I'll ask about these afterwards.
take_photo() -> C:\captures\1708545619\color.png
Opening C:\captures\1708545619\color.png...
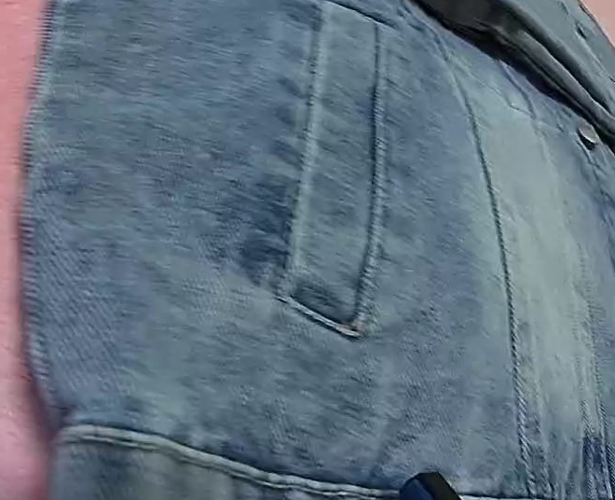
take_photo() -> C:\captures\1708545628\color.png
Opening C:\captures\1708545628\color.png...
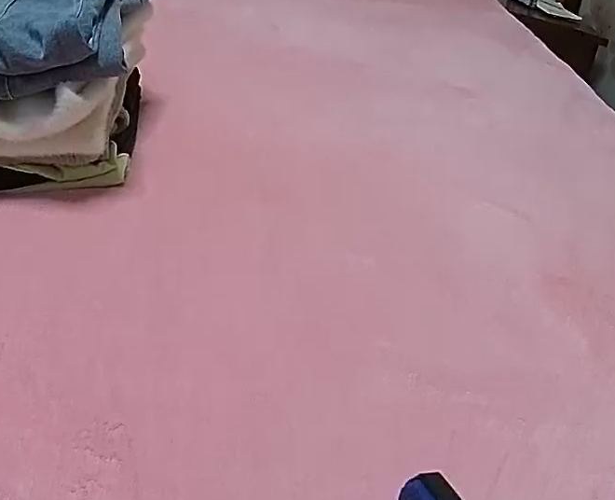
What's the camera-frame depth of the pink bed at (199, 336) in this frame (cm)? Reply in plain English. Close to 45.9 centimetres.
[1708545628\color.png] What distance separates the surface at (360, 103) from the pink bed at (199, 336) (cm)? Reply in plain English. That's roughly 53.2 centimetres.
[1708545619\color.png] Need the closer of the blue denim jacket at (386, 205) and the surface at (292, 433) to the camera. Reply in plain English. The surface at (292, 433) is nearer the lens.
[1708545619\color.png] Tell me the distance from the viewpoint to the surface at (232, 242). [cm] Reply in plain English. Around 12.4 centimetres.
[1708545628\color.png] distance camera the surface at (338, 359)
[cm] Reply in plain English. 47.0 centimetres, roughly.
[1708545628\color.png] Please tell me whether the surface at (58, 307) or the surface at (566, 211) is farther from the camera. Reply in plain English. The surface at (566, 211) is the more distant one.
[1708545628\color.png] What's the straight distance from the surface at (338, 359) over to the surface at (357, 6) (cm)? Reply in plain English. Roughly 104.8 centimetres.
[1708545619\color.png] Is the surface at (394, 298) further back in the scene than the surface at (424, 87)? no
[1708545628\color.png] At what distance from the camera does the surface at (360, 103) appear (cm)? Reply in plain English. Depth: 86.7 centimetres.
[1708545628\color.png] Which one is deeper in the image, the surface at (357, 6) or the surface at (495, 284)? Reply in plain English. The surface at (357, 6), by depth.
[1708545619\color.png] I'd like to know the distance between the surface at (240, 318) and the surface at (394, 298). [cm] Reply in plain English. Close to 4.6 centimetres.
